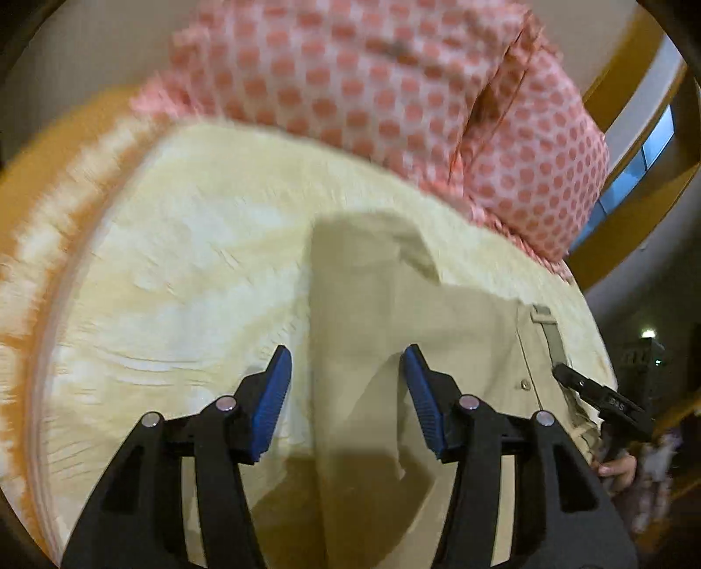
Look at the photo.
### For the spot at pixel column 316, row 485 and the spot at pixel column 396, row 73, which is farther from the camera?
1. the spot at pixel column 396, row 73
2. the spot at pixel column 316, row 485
1

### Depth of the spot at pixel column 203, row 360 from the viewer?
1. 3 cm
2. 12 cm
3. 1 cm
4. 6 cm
2

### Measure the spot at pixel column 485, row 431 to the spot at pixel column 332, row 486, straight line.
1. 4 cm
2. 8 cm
2

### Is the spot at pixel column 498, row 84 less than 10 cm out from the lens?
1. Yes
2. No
2

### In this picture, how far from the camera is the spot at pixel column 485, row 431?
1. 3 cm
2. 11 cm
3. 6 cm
3

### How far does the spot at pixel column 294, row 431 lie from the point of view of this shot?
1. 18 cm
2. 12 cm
2

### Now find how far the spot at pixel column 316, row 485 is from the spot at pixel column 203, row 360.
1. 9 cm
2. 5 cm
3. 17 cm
1

